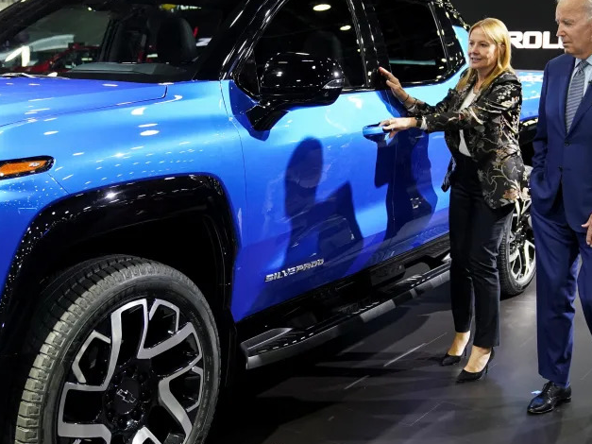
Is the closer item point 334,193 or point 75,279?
point 75,279

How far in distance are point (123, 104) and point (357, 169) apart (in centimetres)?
116

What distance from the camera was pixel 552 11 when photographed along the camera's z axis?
981 centimetres

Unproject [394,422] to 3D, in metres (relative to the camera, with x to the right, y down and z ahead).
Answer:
(0.41, 0.84, 3.46)

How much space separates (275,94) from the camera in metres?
2.82

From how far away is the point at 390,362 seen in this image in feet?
13.6

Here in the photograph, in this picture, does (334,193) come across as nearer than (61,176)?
No

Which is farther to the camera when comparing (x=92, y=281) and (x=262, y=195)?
(x=262, y=195)

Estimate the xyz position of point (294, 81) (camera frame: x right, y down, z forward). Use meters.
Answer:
(-0.01, -0.47, 2.78)

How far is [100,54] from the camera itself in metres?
3.22

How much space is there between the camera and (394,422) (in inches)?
136

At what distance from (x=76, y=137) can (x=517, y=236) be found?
340cm

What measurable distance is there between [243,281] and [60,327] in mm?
802

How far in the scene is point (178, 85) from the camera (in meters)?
2.69

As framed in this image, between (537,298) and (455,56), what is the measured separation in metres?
1.47

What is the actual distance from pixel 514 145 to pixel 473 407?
3.87 ft

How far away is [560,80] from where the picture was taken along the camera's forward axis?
134 inches

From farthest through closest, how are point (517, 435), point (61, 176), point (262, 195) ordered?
point (517, 435)
point (262, 195)
point (61, 176)

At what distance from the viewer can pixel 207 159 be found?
2.61 metres

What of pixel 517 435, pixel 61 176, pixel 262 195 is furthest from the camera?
pixel 517 435

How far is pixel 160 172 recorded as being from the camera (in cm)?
246

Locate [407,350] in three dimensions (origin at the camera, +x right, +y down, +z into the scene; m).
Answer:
(0.58, 0.67, 4.34)

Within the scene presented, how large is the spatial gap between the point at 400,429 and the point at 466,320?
964mm
